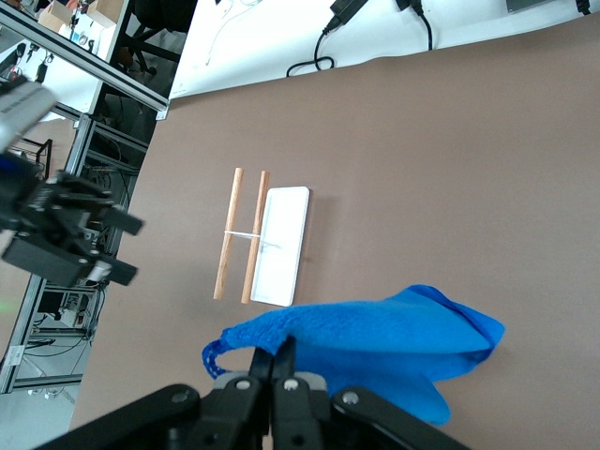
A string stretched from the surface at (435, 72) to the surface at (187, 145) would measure 721 mm.
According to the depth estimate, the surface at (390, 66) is 713 mm from the camera.
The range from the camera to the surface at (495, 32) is 603 mm.
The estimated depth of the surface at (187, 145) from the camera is 1076 mm.
